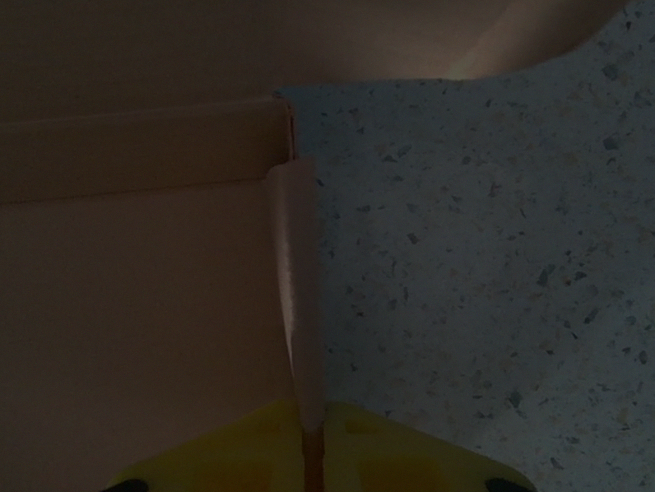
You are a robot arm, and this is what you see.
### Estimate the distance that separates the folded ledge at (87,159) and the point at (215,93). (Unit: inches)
1.2 inches

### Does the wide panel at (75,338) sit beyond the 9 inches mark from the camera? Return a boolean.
false

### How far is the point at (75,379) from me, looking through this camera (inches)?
4.4 inches

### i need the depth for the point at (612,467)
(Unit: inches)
5.2 inches

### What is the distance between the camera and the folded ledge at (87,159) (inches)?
4.1 inches

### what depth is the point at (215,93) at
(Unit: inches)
4.2 inches

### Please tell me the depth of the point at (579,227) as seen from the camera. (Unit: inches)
5.0 inches

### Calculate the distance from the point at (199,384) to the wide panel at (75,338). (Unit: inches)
1.2 inches

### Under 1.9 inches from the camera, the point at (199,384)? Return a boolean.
false

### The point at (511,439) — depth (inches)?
5.1 inches

